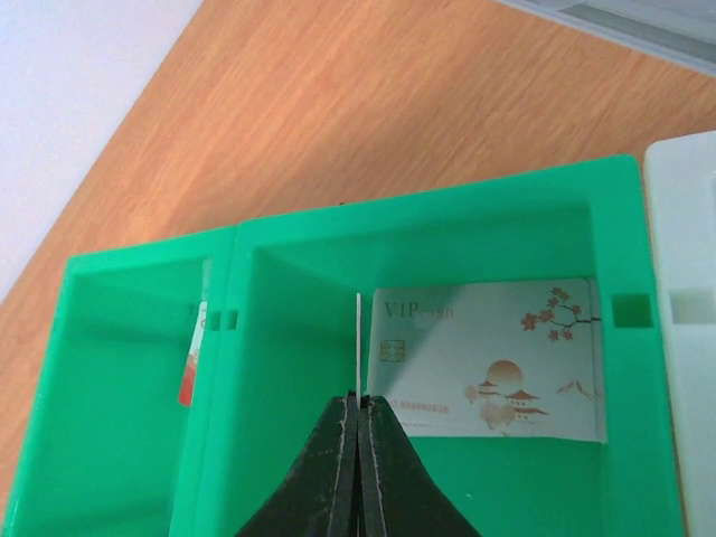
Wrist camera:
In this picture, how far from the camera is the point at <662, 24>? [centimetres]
17.8

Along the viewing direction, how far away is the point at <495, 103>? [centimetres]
20.3

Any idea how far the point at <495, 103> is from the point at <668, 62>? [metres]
0.066

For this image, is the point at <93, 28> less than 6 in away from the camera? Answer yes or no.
no

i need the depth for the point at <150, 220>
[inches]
13.1

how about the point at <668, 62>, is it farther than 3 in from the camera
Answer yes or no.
yes

